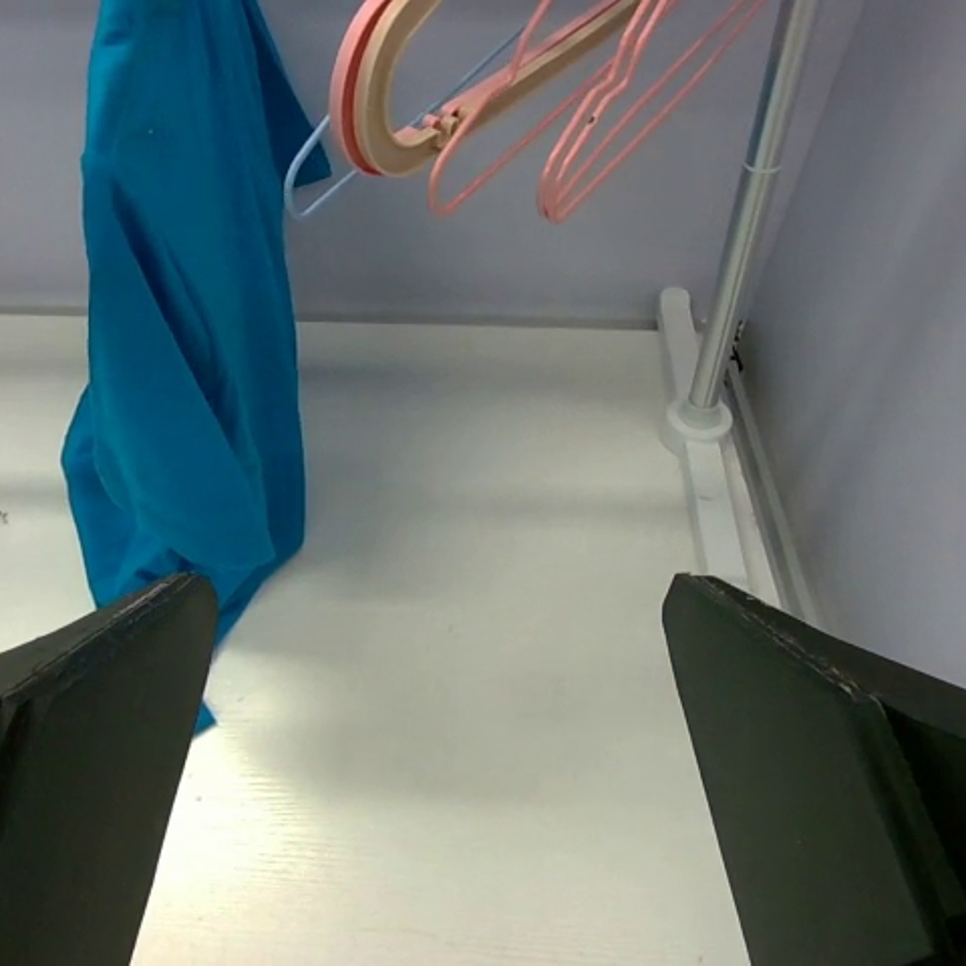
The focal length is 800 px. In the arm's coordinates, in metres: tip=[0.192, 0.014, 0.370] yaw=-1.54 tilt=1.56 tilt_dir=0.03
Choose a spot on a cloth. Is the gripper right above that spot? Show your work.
Cloth: at (186, 447)
Where the gripper would land: (436, 956)
Error right in the picture ≈ -0.131 m
Error up in the picture ≈ 0.195 m
Picture right, in the arm's axes = (cos(yaw), sin(yaw)) = (cos(-1.54), sin(-1.54)) = (0.031, -1.000)
Picture up, in the arm's axes = (-sin(yaw), cos(yaw)) = (1.000, 0.031)
Move = error right × picture right + error up × picture up = -0.131 × (0.031, -1.000) + 0.195 × (1.000, 0.031) = (0.191, 0.137) m
Target = tip + move = (0.192, 0.014) + (0.191, 0.137) = (0.383, 0.151) m
Distance to move = √(0.191² + 0.137²) = 0.235 m
Lined up (within 0.02 m)? 0.235 ≥ 0.02, so no
